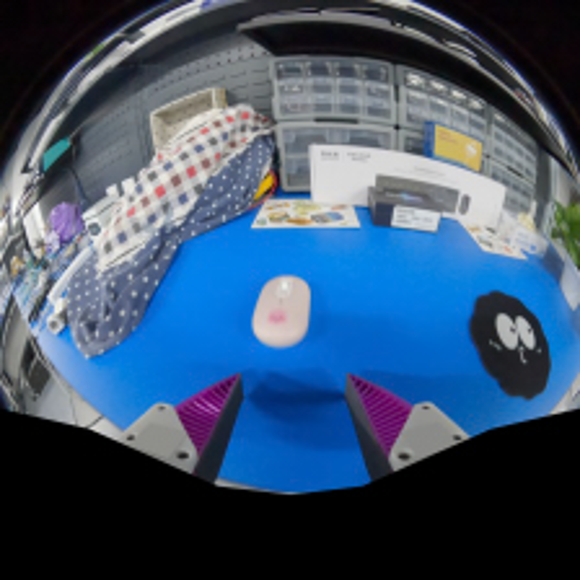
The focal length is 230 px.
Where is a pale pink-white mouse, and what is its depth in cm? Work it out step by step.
Pixel: (280, 306)
Edges: (255, 310), (309, 310)
Apparent span = 309 - 255 = 54 px
Physical span: about 5.8 cm
Depth = focal length * physical span / apparent span = 230 * 5.8 / 54 = 24.7 cm
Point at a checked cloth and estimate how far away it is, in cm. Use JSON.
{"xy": [156, 221], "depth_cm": 36.3}
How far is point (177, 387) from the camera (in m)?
0.203
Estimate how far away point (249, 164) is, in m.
0.438
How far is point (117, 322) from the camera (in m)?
0.241
